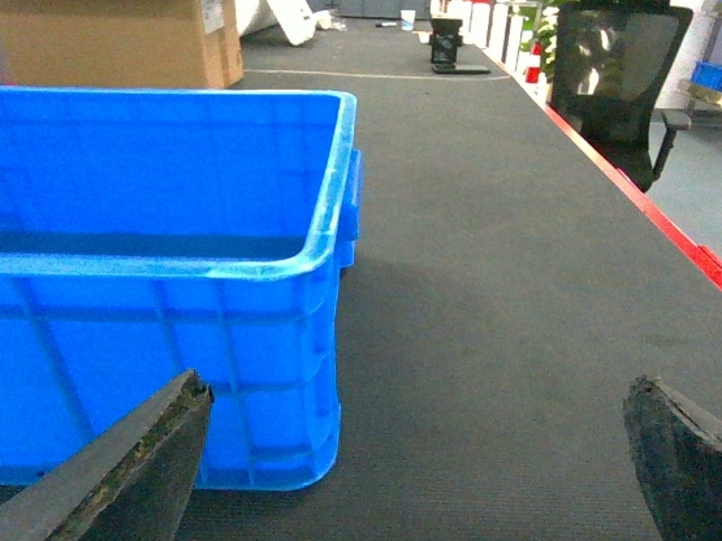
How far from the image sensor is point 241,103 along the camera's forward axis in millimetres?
496

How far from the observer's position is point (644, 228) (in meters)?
0.654

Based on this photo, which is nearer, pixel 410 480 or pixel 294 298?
pixel 294 298

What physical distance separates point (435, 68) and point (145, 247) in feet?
4.037

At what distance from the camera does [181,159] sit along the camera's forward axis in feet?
1.735

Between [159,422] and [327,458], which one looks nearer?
[159,422]

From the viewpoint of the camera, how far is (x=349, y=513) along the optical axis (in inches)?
12.38

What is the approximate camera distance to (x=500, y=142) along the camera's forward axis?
3.146ft

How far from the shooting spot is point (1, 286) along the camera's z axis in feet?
0.781

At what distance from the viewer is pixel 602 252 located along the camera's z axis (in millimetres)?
596

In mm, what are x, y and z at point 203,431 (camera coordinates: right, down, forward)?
(-30, 31, 101)

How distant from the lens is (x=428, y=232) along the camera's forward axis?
0.634 meters

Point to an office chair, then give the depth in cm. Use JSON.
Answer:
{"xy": [618, 65], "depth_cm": 209.1}

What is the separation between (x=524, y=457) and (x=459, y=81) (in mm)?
1269

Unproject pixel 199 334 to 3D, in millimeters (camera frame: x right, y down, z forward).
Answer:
(-78, 31, 253)

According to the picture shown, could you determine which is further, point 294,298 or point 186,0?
point 186,0

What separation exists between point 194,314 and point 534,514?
234 mm

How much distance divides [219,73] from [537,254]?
92.1 cm
